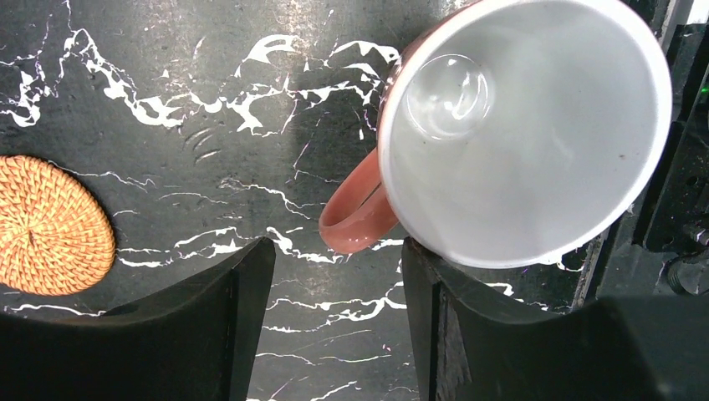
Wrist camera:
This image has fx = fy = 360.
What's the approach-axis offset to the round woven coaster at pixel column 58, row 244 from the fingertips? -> Around 4.7 cm forward.
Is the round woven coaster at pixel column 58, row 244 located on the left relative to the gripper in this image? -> Yep.
